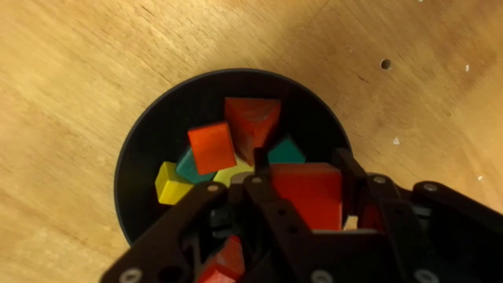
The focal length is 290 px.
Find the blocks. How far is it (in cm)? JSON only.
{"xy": [212, 149], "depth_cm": 20.3}
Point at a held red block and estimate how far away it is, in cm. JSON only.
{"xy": [309, 196], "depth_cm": 15.1}
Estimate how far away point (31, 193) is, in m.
0.246
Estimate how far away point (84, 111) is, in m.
0.240
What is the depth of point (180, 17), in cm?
23.8
